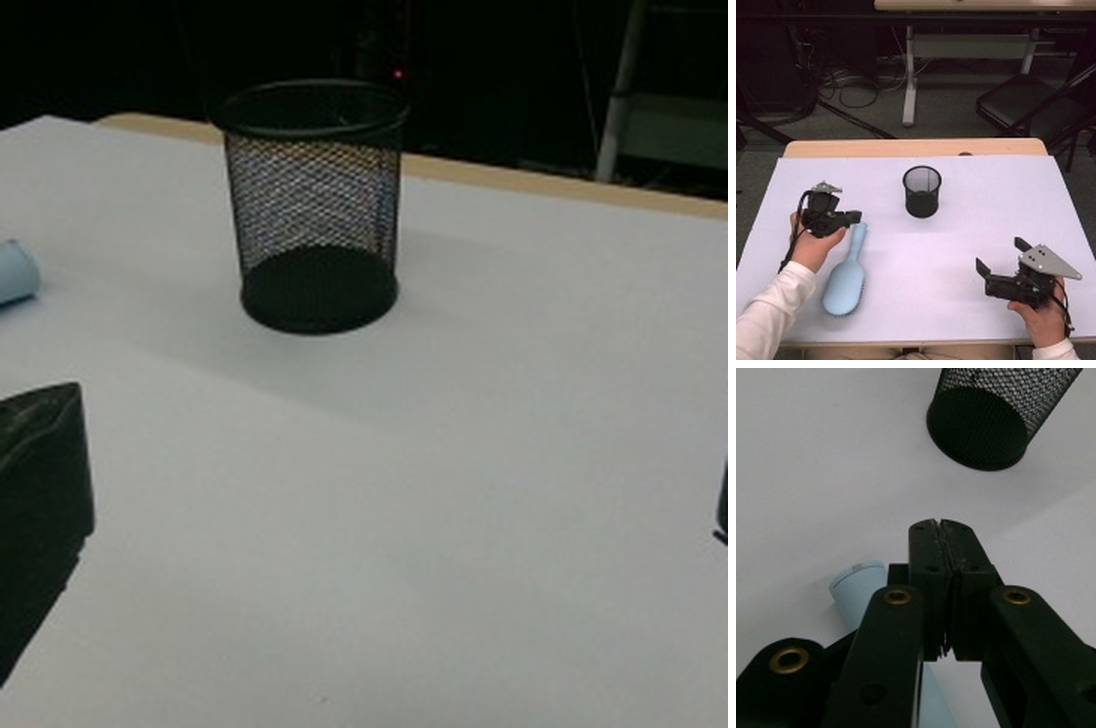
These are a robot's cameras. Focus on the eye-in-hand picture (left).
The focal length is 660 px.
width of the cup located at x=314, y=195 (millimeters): 77
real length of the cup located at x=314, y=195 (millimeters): 126
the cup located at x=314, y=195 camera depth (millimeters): 280
